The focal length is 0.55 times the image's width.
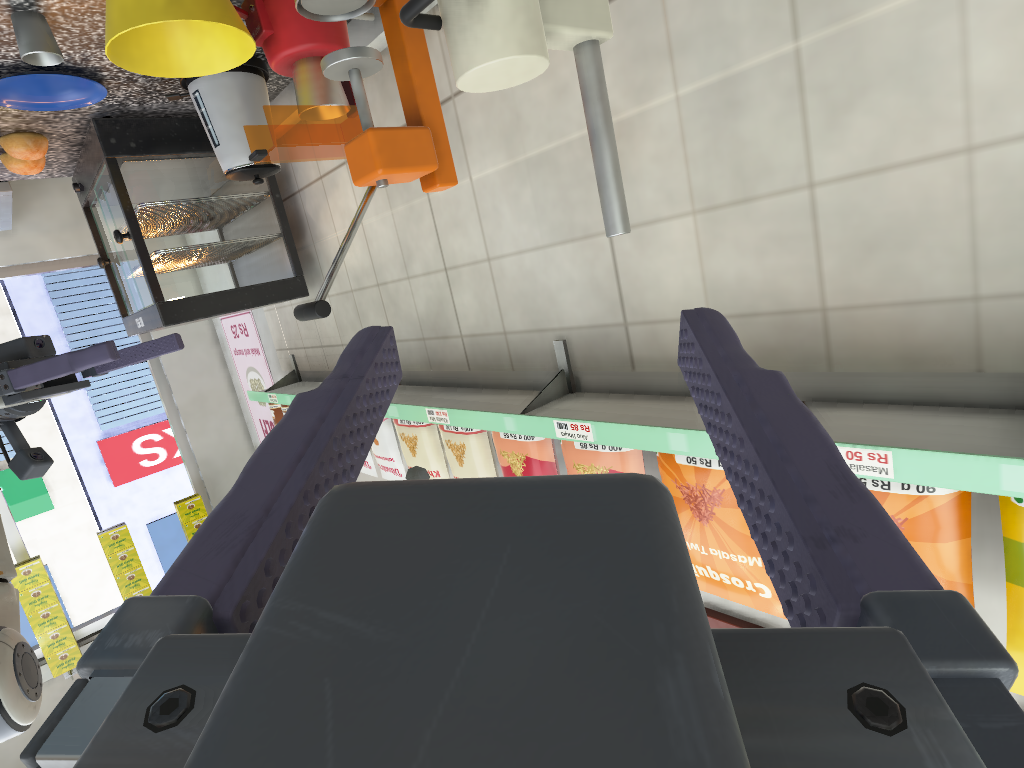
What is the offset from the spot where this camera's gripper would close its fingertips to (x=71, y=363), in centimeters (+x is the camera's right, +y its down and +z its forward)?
(-39.9, -0.7, 34.8)

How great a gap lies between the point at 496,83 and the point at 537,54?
0.06 m

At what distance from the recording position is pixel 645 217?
85.2 centimetres

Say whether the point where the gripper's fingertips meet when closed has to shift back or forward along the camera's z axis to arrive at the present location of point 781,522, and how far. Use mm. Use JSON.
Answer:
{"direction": "back", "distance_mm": 76}

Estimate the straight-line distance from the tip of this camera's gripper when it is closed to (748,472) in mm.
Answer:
76

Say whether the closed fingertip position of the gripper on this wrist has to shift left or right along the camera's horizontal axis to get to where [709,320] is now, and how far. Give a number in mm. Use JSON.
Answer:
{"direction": "right", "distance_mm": 44}

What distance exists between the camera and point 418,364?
1.45m

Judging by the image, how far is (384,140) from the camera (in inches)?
29.47

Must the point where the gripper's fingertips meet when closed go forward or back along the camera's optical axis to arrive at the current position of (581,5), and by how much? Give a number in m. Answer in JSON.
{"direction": "forward", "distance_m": 0.408}

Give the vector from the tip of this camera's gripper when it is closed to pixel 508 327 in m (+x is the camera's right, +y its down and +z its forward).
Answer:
(-0.014, -0.101, 0.983)

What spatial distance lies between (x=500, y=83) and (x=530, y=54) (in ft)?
0.21

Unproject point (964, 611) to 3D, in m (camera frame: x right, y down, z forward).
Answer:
(0.054, 0.027, 0.070)

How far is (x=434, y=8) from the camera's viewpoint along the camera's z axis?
1038 millimetres

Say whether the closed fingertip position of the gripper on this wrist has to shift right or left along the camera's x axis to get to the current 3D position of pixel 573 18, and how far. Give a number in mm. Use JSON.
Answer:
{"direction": "right", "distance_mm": 54}

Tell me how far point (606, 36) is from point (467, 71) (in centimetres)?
19.0

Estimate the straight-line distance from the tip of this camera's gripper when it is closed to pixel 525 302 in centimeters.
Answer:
93.7

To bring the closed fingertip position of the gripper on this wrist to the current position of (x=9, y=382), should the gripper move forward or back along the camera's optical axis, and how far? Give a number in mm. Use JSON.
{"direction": "forward", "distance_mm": 354}

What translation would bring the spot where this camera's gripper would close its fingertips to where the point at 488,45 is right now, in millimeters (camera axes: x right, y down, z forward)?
(-27, -278, 327)

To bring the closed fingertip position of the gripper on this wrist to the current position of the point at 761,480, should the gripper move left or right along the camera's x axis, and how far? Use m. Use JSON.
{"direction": "right", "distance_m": 0.037}

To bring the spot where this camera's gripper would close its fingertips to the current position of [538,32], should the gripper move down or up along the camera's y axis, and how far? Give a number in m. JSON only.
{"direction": "up", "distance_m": 0.298}
